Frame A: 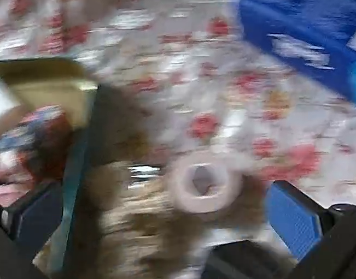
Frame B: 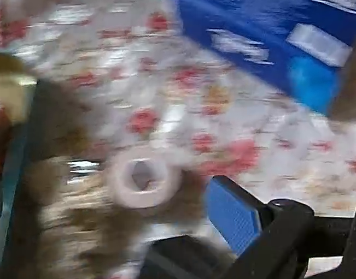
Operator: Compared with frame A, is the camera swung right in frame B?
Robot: Yes
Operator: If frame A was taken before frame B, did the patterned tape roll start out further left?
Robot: No
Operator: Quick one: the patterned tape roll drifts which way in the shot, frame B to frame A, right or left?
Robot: Right
